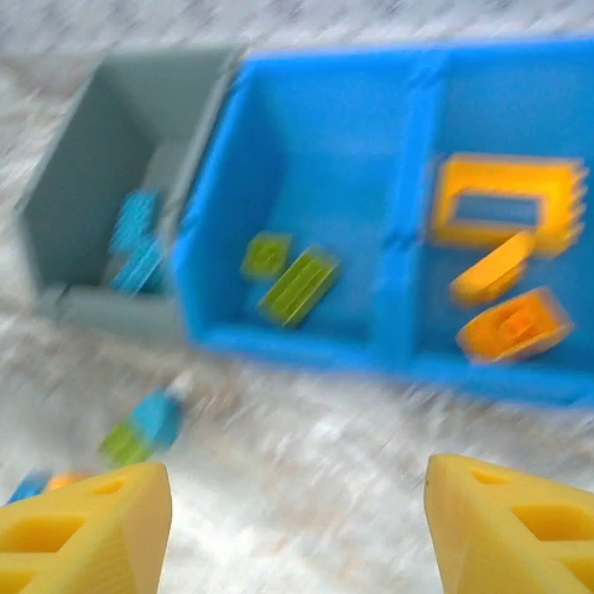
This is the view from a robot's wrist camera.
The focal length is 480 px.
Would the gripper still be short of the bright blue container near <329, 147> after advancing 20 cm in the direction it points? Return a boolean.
true

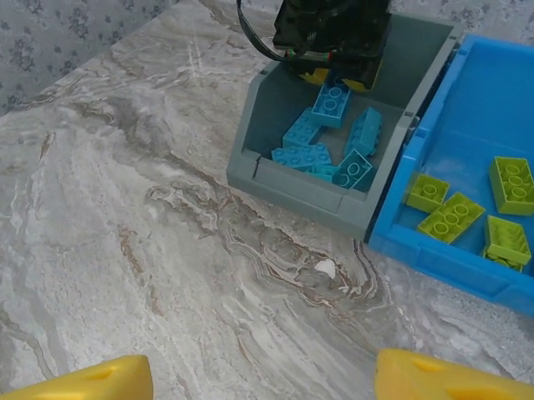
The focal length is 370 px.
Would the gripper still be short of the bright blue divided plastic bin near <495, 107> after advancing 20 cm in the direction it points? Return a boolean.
true

